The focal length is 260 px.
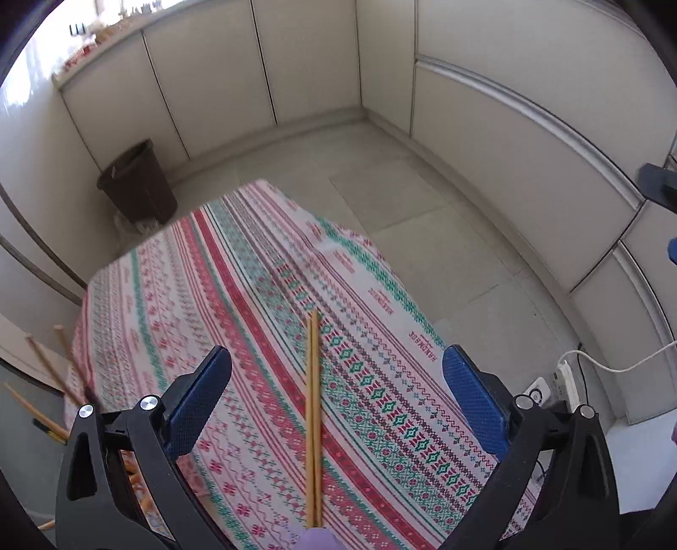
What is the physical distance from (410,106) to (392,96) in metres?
0.11

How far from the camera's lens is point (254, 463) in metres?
0.20

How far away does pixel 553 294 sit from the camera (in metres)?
0.52

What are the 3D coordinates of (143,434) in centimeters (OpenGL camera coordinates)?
(-5.4, -4.4, -4.6)

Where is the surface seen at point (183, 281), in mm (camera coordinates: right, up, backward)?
(-221, -8, -325)

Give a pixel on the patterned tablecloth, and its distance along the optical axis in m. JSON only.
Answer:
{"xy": [237, 296], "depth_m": 0.301}

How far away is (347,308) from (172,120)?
101.2 centimetres

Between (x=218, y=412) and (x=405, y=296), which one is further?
(x=405, y=296)

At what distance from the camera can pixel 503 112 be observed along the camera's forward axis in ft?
1.38

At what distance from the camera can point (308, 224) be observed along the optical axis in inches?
14.46

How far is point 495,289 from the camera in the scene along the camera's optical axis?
57.3cm

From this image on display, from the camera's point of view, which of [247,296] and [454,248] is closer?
[247,296]

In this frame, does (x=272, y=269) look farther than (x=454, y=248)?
No

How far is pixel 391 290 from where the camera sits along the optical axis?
0.30 metres

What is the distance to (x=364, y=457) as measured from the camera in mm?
204

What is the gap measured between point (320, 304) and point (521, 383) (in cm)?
49.0

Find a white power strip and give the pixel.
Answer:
(565,381)

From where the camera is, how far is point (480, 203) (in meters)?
0.69

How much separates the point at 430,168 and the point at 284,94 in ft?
2.13
